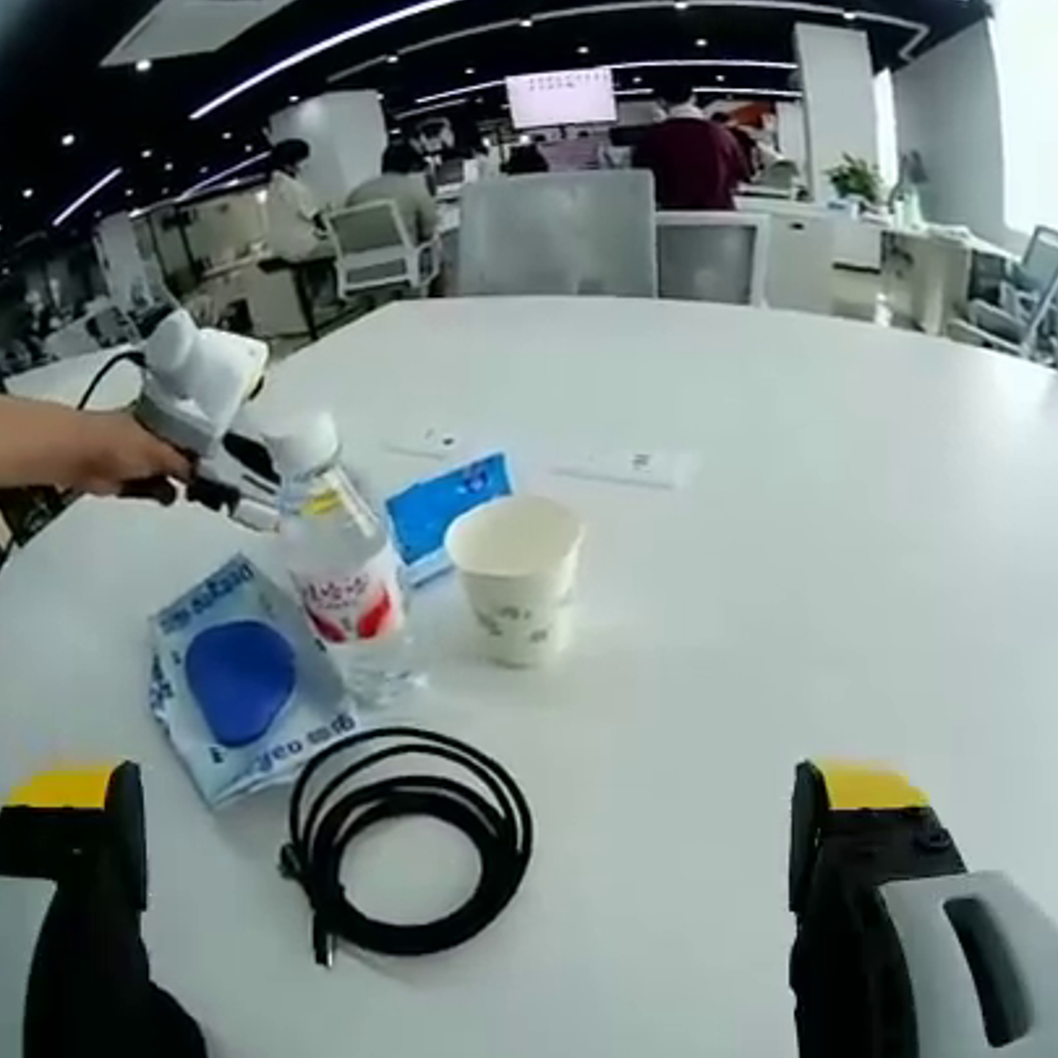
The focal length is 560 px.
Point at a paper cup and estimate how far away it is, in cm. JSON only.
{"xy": [515, 578], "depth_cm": 28.1}
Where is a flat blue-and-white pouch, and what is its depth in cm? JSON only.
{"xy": [241, 688], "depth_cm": 34.1}
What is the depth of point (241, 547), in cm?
50.2
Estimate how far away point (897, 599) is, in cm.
30.2
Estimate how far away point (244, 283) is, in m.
4.619
